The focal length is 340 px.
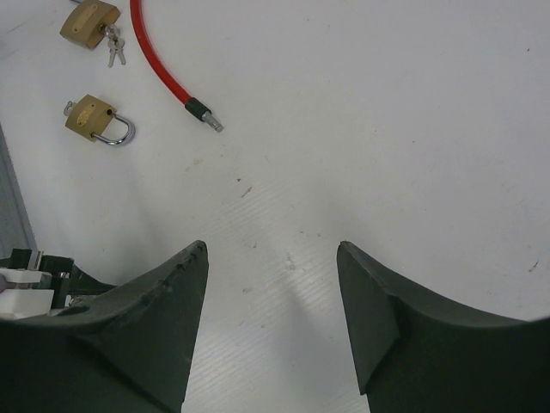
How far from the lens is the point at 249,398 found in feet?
0.949

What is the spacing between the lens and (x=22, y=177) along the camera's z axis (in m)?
0.397

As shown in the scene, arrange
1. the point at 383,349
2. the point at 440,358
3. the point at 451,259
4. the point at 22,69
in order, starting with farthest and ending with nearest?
the point at 22,69 > the point at 451,259 > the point at 383,349 > the point at 440,358

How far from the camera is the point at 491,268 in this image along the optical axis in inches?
11.25

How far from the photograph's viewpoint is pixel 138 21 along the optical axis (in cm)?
42.6

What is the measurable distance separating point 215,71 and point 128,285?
0.351 m

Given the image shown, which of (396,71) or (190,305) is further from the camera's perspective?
(396,71)

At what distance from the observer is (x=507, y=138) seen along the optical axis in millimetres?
314

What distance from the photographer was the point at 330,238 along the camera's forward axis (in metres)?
0.316

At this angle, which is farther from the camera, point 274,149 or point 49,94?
point 49,94

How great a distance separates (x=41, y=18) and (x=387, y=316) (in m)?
0.605

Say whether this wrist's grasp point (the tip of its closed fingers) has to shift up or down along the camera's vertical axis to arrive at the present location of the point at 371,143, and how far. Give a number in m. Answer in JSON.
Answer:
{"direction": "up", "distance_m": 0.083}

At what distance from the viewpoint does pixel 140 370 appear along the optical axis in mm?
75

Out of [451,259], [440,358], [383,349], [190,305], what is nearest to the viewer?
[440,358]

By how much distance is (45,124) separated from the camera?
1.359 feet

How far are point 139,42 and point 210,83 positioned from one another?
114mm

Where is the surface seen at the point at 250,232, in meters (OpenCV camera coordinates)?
(-0.025, 0.024, 0.331)

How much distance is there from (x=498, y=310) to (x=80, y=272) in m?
0.343

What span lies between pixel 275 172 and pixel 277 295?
0.122m

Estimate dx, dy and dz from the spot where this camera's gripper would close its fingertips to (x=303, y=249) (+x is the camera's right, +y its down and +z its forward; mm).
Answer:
(27, 20, 168)

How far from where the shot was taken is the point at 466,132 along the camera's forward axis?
322mm

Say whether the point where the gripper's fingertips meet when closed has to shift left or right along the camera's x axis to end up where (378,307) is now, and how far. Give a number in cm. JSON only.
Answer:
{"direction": "right", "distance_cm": 2.9}

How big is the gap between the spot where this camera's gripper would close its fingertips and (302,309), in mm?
172

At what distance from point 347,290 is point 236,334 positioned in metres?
0.205

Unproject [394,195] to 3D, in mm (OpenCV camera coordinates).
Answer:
(112, -12, 317)

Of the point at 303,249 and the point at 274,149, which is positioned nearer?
the point at 303,249

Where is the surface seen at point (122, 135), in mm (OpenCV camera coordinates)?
(-180, -86, 389)
